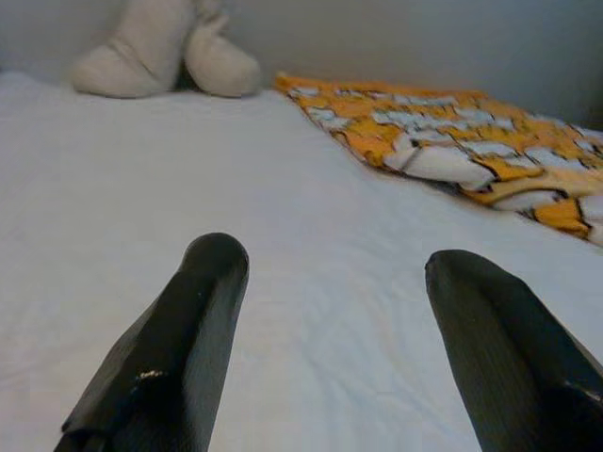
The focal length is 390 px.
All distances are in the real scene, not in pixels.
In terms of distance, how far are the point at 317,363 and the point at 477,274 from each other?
233 millimetres

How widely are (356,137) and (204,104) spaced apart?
0.40 m

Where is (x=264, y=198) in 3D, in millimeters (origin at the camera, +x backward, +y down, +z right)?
(-531, -40, -56)

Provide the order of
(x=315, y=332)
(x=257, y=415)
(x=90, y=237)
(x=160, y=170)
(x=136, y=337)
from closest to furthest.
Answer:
1. (x=136, y=337)
2. (x=257, y=415)
3. (x=315, y=332)
4. (x=90, y=237)
5. (x=160, y=170)

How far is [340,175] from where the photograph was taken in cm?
62.4

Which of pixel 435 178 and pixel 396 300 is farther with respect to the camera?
pixel 435 178

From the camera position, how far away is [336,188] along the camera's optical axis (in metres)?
0.58

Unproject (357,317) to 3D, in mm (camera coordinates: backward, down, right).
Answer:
(-344, 81, 47)

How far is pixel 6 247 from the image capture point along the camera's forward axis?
14.88 inches

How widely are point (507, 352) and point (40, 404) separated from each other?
288 millimetres

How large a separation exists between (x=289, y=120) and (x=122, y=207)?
0.50 meters

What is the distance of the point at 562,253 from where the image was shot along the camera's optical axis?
0.46 metres

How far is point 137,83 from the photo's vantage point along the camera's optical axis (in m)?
0.91

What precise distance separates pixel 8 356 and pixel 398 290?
0.33 metres

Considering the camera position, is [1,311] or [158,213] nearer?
[1,311]

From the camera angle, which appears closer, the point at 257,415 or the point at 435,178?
the point at 257,415

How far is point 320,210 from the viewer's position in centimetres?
51.4

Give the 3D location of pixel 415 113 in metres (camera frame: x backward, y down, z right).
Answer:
(-1.003, -0.298, 0.288)

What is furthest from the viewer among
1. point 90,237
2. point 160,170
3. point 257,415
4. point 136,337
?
point 160,170

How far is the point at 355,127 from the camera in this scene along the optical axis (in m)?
0.83

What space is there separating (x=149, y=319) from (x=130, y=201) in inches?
18.32

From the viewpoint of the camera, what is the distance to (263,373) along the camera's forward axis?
28.4 cm

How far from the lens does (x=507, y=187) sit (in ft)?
1.78
